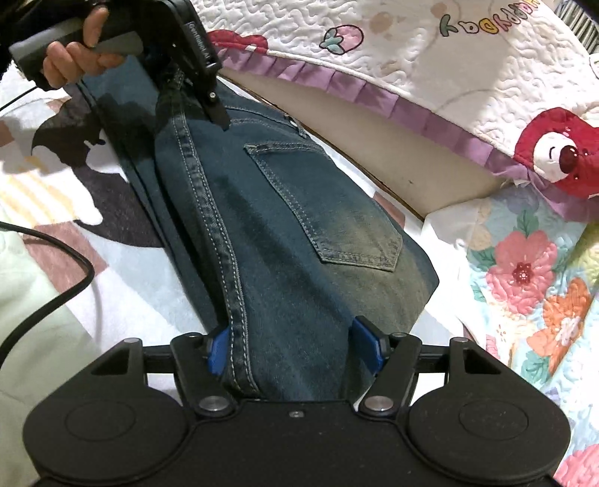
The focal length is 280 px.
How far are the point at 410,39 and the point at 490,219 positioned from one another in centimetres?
33.4

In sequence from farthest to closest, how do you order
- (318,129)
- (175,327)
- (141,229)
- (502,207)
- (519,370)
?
(318,129) → (502,207) → (519,370) → (141,229) → (175,327)

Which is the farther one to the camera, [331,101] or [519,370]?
[331,101]

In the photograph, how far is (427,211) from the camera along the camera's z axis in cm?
47.4

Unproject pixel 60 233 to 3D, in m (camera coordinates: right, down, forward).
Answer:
(-0.165, -0.018, 0.144)

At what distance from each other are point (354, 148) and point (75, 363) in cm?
49.6

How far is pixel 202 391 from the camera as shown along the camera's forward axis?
0.061 m

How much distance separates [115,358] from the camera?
0.073 meters

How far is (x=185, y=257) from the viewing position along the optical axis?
17.9 centimetres

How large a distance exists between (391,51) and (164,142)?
15.42 inches

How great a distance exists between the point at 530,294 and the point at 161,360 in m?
0.557

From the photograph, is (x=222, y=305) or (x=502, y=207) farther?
(x=502, y=207)

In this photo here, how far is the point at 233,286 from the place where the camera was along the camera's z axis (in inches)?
5.64

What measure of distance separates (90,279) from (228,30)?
1.813 ft

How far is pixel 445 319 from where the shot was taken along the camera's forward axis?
12.16 inches

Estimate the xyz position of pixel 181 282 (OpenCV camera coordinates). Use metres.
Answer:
(-0.076, 0.016, 0.175)

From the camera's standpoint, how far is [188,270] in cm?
17.6

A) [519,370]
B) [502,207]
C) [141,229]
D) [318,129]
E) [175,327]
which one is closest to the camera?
[175,327]

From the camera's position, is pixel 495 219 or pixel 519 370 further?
pixel 495 219

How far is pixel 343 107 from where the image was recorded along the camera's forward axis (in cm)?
43.3

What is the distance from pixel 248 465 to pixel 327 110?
1.681ft

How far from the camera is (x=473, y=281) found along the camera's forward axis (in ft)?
1.357

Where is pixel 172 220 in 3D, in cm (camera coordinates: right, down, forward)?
(-8.9, -2.8, 18.8)
